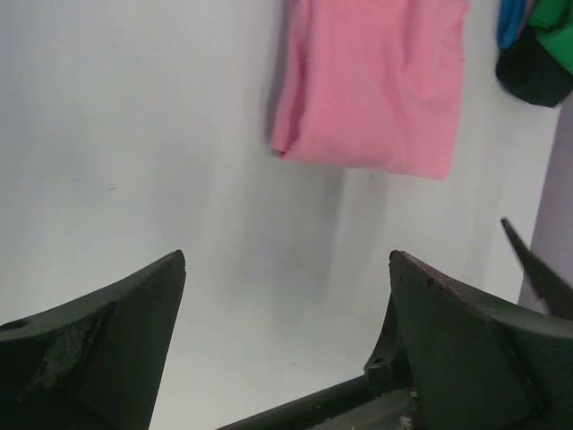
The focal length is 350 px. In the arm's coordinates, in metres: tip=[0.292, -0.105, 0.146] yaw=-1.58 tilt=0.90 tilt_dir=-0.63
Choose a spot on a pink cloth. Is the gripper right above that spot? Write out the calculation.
Pink cloth: pixel (371, 98)
Where the gripper would land: (177, 214)
Offset right in the picture ≈ 0.164 m
Offset up in the picture ≈ 0.091 m
Picture right, in the arm's axes = (cos(yaw), sin(yaw)) = (cos(-1.58), sin(-1.58)) = (-0.009, -1.000)
Picture up, in the arm's axes = (-sin(yaw), cos(yaw)) = (1.000, -0.009)
Move = offset right × picture right + offset up × picture up = 0.164 × (-0.009, -1.000) + 0.091 × (1.000, -0.009) = (0.090, -0.165) m
Goal = tip + move = (0.292, -0.105) + (0.090, -0.165) = (0.382, -0.270) m
Distance to move = √(0.090² + (-0.165)²) = 0.188 m
Lined up (within 0.02 m)? 0.188 ≥ 0.02, so no
